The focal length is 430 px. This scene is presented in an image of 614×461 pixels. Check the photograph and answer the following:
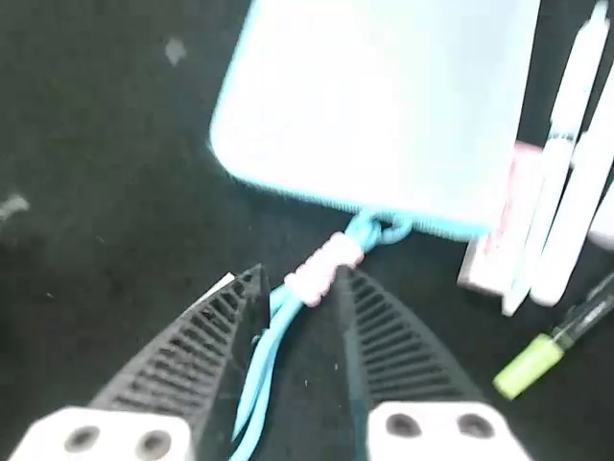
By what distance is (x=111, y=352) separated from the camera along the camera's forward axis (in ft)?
0.660

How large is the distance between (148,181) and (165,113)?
0.036m

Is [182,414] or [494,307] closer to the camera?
[182,414]

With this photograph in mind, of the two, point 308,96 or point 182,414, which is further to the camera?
point 308,96

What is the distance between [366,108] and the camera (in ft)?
0.666

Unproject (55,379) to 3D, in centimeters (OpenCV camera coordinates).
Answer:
(-11.4, 7.2, 20.3)

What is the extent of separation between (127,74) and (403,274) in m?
0.174

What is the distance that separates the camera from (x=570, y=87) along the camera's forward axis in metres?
0.191

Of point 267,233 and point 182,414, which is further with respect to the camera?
point 267,233

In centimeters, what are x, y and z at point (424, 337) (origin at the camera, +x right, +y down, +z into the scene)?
(2.7, 2.5, 9.7)

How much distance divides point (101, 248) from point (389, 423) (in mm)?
178

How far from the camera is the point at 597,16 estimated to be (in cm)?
19.7

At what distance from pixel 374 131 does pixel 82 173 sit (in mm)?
147

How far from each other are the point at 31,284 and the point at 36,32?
143 mm

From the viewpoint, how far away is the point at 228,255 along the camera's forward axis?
202 millimetres

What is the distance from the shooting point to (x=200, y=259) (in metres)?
0.204

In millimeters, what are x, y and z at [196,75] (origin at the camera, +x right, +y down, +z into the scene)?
(-54, -76, 224)

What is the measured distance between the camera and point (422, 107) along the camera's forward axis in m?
0.198

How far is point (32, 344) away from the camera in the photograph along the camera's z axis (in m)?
0.208

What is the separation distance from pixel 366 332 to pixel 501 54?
15.8 centimetres

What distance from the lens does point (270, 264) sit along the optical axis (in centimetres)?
19.8
